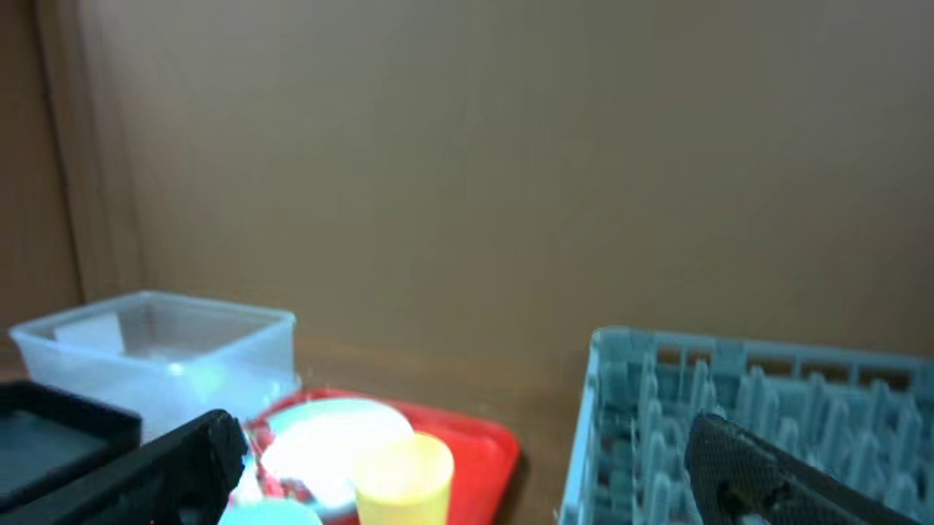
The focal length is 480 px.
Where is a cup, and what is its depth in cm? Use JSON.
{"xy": [403, 474], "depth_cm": 35.0}
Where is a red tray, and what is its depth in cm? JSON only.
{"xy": [482, 442], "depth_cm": 51.4}
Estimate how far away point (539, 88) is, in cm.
58.0
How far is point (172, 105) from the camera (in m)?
0.81
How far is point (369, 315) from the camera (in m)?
0.75
